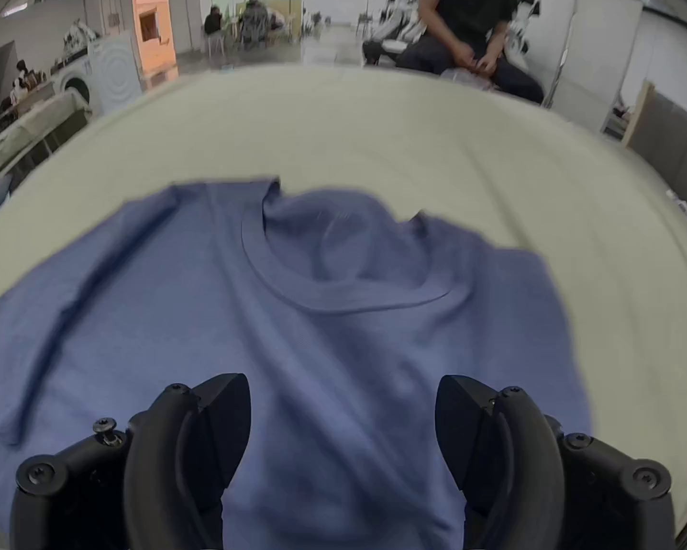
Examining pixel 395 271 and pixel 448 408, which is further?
pixel 395 271

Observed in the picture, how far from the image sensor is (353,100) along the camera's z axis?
424mm

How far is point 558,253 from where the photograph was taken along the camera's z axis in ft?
0.662

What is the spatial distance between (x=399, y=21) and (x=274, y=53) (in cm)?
237.8

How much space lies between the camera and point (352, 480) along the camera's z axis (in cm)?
10.2

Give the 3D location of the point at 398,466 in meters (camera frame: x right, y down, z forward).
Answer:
(0.026, 0.090, 0.107)

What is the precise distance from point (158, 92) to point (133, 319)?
810 millimetres

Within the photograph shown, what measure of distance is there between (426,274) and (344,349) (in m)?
0.076

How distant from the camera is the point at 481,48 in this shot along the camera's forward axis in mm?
885

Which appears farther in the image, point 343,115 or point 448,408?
point 343,115

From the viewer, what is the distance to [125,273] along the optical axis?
16.6 centimetres

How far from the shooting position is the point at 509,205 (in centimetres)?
24.1

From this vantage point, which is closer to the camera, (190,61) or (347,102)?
(347,102)

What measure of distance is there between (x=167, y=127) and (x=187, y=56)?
6.747 meters

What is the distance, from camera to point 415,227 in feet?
0.670

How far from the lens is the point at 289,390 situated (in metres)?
0.128

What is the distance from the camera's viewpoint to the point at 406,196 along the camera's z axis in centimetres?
23.5

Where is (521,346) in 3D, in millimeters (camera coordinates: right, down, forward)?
(112, 47, 146)

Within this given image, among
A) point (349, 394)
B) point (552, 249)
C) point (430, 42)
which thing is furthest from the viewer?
point (430, 42)

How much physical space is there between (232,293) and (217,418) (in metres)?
0.096

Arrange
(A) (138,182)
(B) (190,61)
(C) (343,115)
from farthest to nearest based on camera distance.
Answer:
(B) (190,61) → (C) (343,115) → (A) (138,182)

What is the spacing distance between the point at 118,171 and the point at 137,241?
189 millimetres

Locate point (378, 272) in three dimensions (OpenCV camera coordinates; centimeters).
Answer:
(2.3, -0.1, 17.7)
